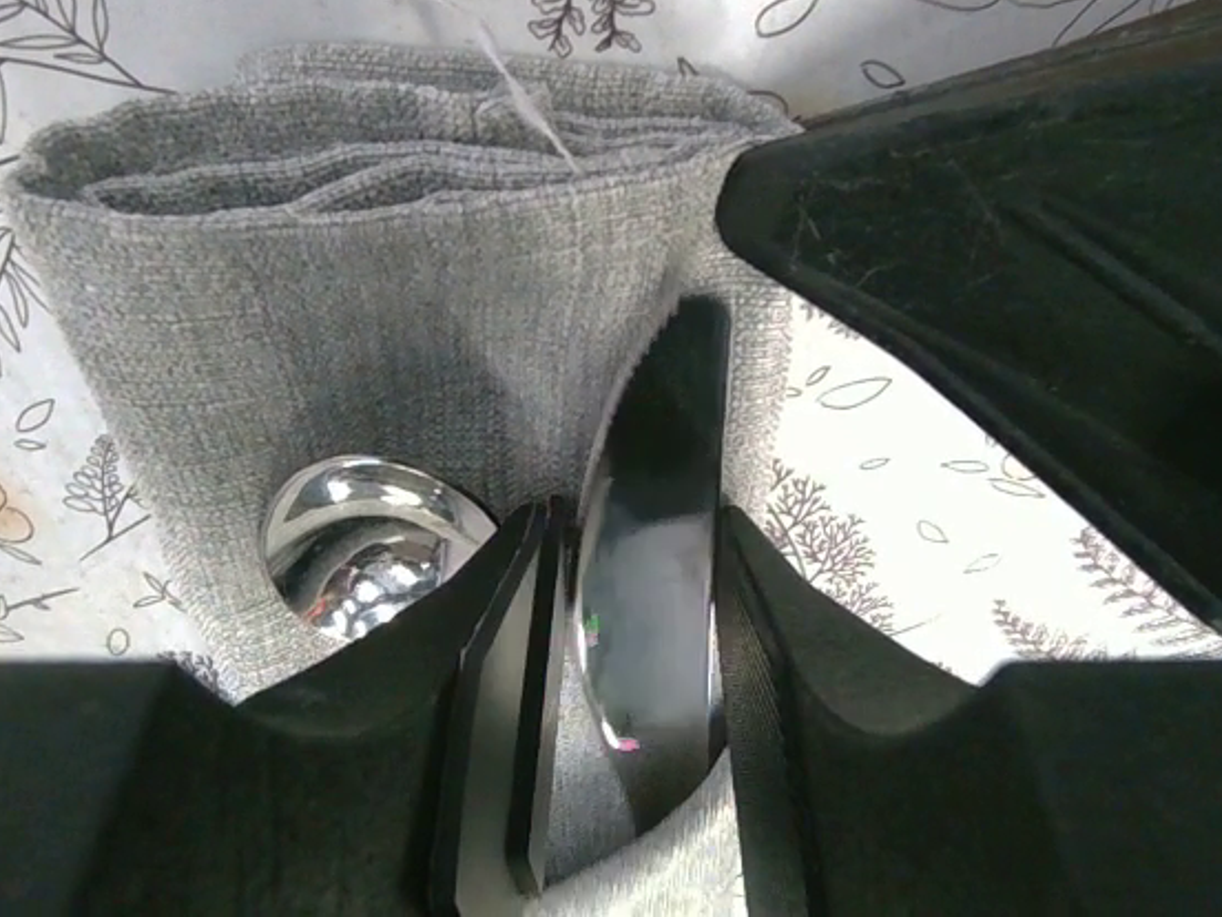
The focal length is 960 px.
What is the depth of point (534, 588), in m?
0.113
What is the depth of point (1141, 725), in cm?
3.2
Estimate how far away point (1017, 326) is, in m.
0.105
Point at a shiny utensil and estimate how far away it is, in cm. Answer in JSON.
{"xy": [373, 530], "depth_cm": 13.1}
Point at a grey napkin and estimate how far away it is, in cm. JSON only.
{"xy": [348, 280], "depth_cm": 10.8}
